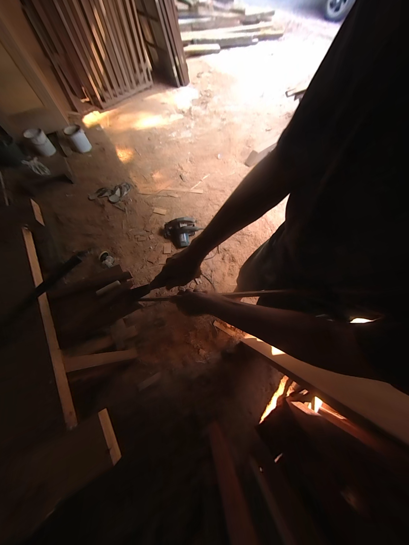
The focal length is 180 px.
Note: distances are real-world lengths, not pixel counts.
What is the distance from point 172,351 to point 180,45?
2.84 metres

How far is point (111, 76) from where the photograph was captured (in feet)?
5.71

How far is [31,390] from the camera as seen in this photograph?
36.9 cm

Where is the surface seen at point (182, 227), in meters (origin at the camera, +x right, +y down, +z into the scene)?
(-0.162, -0.329, 1.311)

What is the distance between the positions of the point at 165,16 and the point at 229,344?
107.14 inches

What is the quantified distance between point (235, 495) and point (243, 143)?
2.30 m

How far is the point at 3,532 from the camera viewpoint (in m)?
0.28

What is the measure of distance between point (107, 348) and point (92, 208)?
1.16 metres

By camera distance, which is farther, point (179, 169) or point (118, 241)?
point (179, 169)

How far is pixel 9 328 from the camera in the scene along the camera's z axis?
401 mm

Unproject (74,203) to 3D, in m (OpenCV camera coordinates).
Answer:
(-1.105, -0.588, 1.517)

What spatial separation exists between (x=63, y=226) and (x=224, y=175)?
138.6 cm

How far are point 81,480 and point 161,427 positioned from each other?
23.80 inches

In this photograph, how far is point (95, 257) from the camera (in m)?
1.26

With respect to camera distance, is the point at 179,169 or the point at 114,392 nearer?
the point at 114,392

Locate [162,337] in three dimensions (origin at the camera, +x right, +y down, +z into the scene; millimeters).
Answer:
(-239, 373, 1023)

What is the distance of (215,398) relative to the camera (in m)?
0.91

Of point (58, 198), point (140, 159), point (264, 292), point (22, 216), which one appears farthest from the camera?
point (140, 159)

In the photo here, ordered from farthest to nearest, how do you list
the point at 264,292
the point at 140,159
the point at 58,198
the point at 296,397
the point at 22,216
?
the point at 140,159, the point at 58,198, the point at 22,216, the point at 296,397, the point at 264,292

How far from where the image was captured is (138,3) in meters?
1.42

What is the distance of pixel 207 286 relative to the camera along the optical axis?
1246mm

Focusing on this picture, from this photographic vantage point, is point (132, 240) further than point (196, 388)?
Yes

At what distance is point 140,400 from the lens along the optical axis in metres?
0.86
